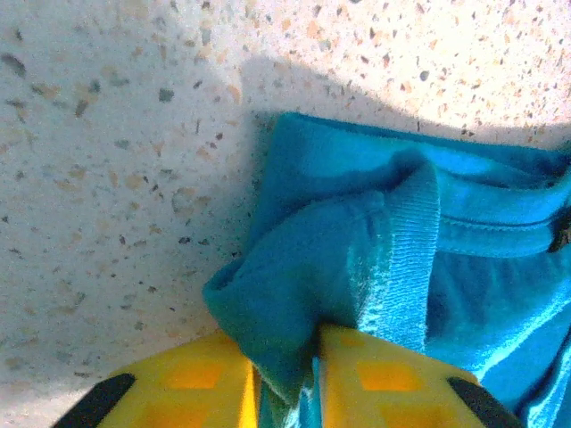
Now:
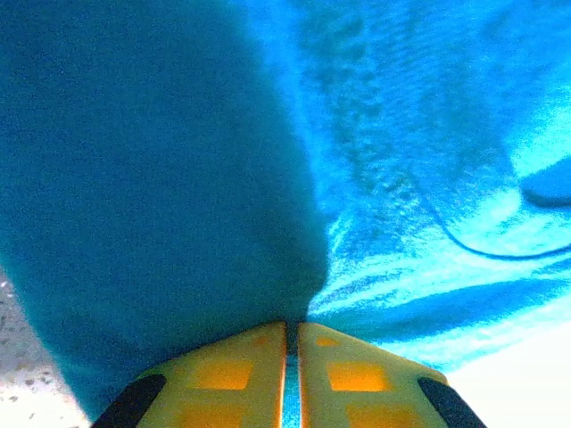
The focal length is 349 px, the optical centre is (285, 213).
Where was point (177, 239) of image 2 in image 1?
out of view
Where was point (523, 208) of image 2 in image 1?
out of view
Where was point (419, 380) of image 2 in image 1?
on the gripper
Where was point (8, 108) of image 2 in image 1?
out of view
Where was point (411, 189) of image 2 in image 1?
out of view
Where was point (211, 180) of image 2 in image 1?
out of view
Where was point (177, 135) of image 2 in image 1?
out of view
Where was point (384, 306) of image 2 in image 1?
out of view
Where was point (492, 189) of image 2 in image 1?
out of view
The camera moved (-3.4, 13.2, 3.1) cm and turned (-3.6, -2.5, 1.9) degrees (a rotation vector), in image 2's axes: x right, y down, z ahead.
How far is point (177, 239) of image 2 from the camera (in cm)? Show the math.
In image 1: out of view, so can't triangulate
Estimated depth ≈ 8.5 cm
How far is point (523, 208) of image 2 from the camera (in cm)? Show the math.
In image 1: out of view, so can't triangulate
Estimated depth ≈ 10.8 cm
